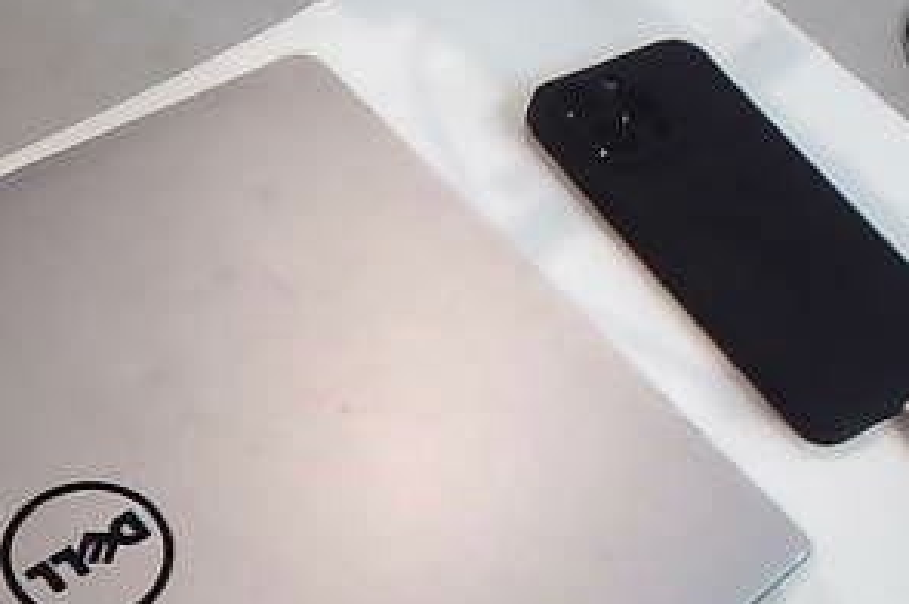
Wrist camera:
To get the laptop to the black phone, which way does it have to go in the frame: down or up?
up
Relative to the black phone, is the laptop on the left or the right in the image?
left
